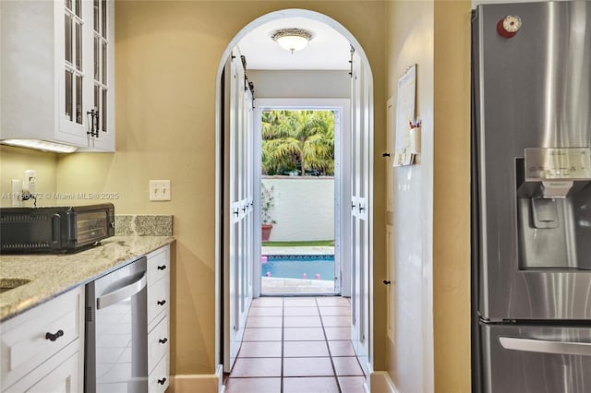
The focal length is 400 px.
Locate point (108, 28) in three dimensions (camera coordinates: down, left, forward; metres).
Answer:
(-0.90, 1.00, 2.13)

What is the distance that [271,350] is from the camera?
3059 millimetres

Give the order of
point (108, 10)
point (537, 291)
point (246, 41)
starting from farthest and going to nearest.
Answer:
point (246, 41) → point (108, 10) → point (537, 291)

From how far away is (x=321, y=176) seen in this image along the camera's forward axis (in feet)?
22.3

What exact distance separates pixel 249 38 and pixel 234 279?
7.23 feet

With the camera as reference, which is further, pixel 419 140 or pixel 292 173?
pixel 292 173

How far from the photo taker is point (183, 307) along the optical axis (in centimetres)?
222

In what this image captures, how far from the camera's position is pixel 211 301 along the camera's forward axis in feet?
7.32

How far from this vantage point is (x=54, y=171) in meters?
2.21

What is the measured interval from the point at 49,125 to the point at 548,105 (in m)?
1.94

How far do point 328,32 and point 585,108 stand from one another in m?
2.52

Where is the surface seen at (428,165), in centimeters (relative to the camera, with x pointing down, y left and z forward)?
(-12, -53, 158)

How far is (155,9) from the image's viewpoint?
222 centimetres

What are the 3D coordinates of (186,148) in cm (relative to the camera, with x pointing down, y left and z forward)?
(-27, 61, 223)

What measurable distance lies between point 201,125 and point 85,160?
675mm

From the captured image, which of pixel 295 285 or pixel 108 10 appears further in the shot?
pixel 295 285

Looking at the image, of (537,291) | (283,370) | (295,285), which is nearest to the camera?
(537,291)

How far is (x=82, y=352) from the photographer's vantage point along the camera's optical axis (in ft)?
4.19

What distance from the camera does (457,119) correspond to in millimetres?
1527

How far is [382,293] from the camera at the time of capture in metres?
2.29

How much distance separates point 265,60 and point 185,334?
9.92ft

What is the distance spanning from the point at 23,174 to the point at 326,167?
5.30 metres

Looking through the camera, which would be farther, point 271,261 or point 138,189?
point 271,261
